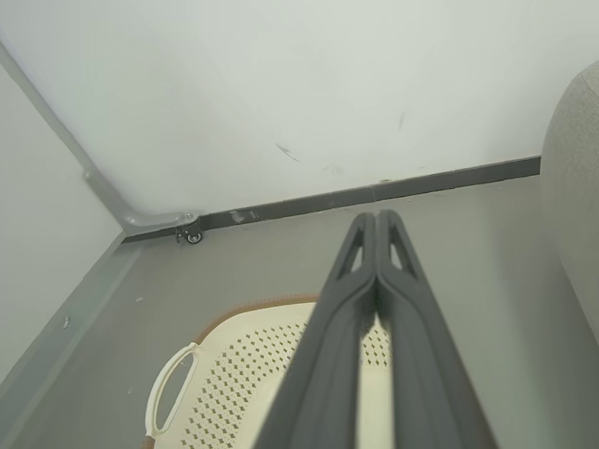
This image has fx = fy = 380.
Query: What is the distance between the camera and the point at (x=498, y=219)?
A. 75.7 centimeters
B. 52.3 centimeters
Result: A.
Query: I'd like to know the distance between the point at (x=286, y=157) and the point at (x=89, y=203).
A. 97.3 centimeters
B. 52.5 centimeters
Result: B.
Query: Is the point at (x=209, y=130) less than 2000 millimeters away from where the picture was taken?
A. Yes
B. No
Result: A.
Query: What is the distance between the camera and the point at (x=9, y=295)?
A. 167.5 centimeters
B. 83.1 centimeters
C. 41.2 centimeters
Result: B.
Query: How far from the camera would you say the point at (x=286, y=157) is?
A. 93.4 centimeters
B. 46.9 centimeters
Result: A.
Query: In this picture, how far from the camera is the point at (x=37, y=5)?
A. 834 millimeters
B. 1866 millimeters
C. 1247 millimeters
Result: A.
